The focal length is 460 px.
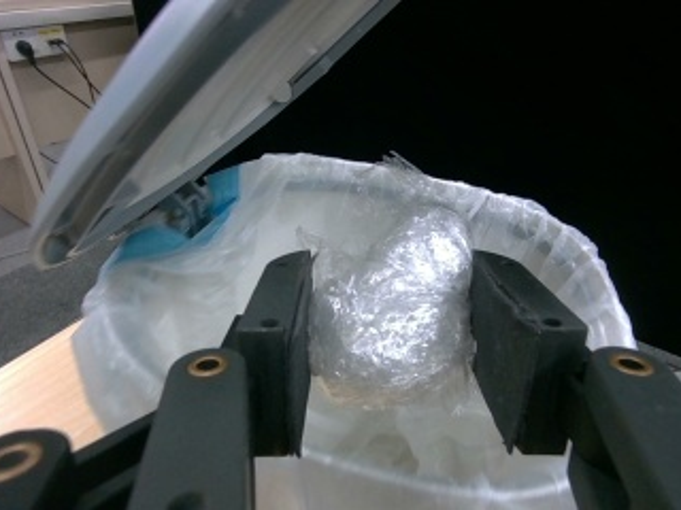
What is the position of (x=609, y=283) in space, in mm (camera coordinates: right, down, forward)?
(121, 13, 203)

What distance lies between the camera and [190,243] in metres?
0.21

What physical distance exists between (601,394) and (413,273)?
0.05m

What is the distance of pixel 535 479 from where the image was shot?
0.422ft

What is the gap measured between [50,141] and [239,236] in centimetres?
153.1

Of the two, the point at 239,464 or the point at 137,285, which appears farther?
the point at 137,285

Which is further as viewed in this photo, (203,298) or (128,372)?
(203,298)

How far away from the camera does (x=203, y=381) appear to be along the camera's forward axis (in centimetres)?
6.7

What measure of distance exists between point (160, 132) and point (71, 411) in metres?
0.40

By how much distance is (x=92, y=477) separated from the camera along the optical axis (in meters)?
0.06

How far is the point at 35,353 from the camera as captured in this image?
1.468 feet

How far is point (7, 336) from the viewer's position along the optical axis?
126.7 centimetres

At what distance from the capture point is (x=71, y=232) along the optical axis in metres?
0.13

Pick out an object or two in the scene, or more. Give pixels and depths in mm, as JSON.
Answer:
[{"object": "thin white liner bag", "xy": [167, 309], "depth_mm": 206}, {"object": "pedal bin", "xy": [565, 256], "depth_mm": 233}]

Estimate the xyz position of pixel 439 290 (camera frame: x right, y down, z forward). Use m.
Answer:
(0.023, 0.008, 0.109)

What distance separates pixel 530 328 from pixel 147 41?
81 millimetres

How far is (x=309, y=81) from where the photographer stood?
0.25 meters

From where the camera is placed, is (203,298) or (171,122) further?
(203,298)
